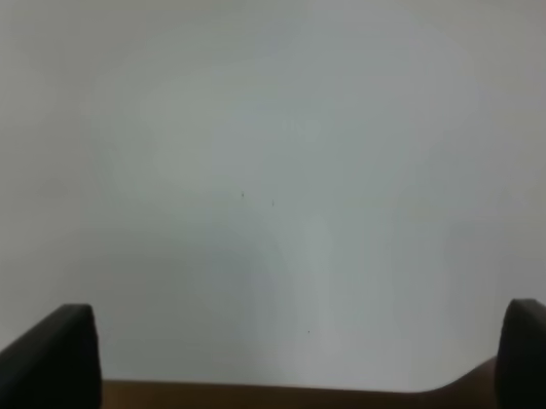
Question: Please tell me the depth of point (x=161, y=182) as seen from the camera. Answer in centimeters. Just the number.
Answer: 30.1

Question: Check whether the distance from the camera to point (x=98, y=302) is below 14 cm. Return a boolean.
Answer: false

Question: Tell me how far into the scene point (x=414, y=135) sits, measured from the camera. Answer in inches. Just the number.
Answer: 12.0

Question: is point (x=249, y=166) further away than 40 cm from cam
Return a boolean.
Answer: false

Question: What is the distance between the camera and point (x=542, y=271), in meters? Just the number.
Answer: 0.287

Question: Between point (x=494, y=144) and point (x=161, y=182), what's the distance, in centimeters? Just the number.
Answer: 16.3

